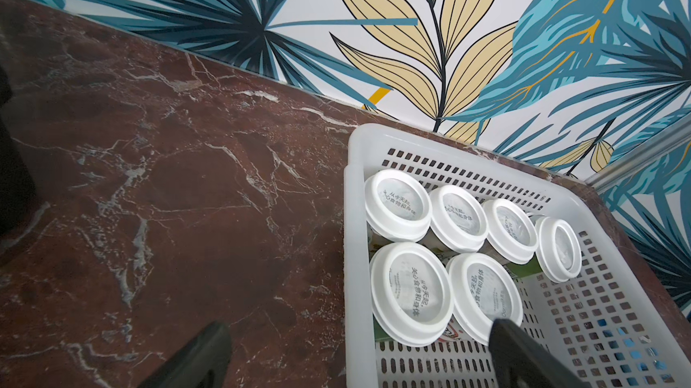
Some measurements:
the white perforated plastic basket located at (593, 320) forward offset from the fingertips along the approach axis - 0.15 m.
side offset from the jaws to the yogurt jar located at (412, 300) - Right: 0.04 m.
gripper lateral delta to the white perforated plastic basket - Right: 0.27 m.
fingertip plane to the yogurt jar located at (412, 300) - 0.09 m.
